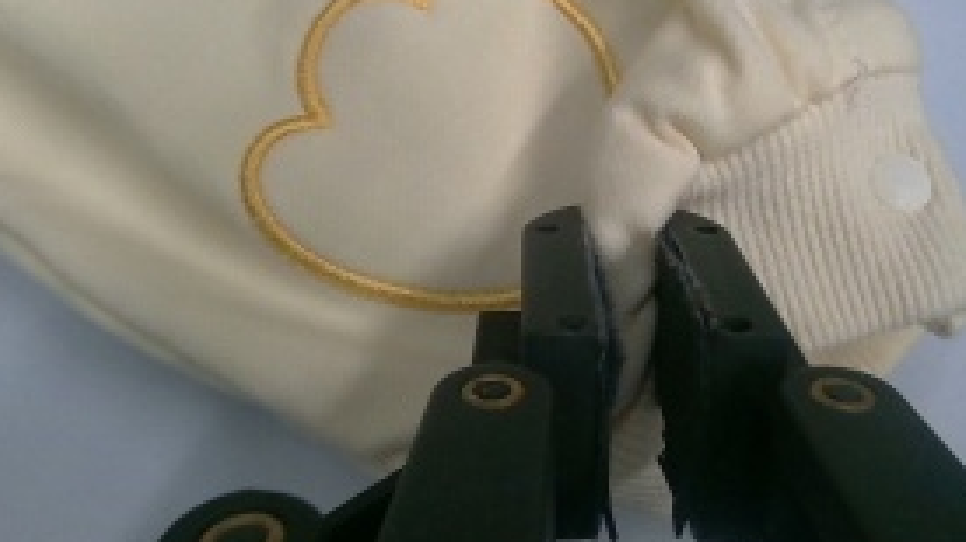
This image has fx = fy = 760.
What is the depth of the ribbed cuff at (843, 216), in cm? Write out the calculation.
Real size ≈ 2.9 cm
Opposite edges: (788, 123), (909, 327)
Size in pixels = sqrt((909 - 788)^2 + (327 - 123)^2) = 237 px
Distance from the camera = focal length * real size / size in pixels = 760 * 2.9 / 237 = 9.3 cm
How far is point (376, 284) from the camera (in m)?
0.102
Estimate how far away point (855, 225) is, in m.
0.093
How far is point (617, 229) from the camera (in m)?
0.094
